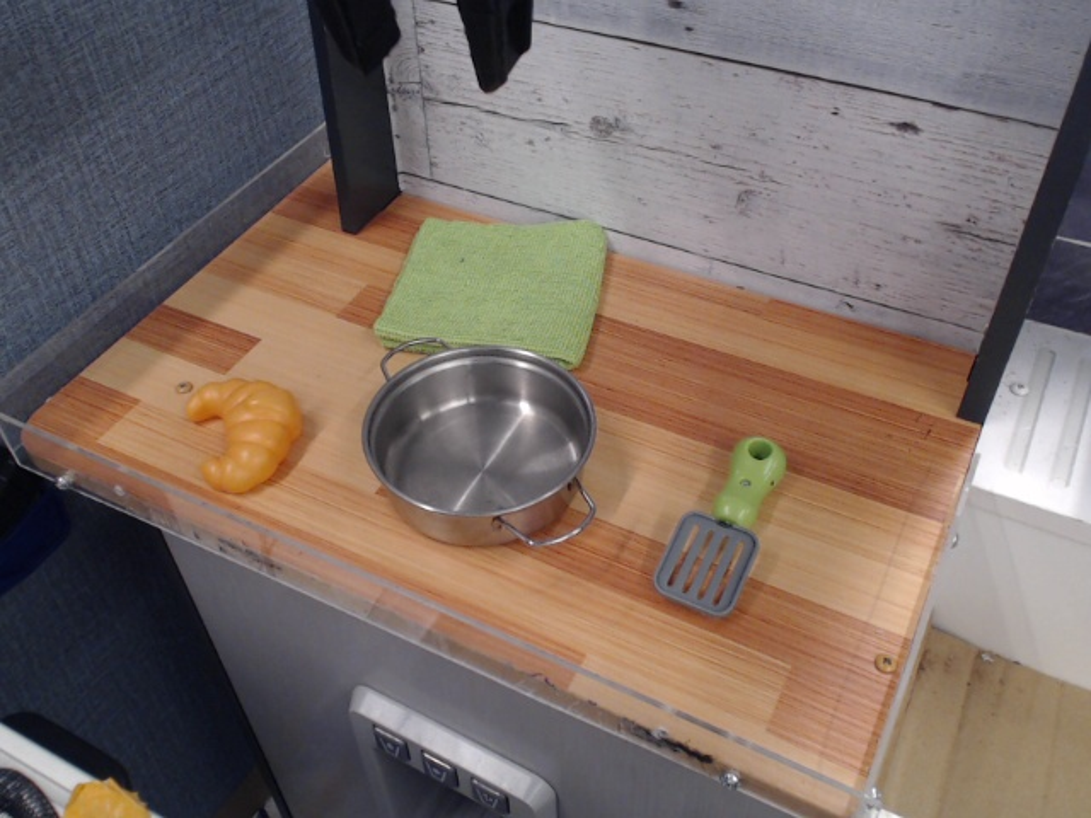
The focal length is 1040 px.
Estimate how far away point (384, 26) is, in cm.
40.4
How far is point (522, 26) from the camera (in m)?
0.377
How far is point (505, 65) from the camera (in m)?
0.369
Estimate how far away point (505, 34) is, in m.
0.373
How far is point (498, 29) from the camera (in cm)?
35.4
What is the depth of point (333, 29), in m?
0.389
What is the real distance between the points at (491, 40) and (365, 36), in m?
0.065
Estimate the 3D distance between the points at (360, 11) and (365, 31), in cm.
0.8
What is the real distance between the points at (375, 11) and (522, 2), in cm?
6.4
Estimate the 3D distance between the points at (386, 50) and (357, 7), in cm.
2.4
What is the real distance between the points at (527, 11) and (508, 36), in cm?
1.1
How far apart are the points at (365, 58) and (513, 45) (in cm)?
6.1
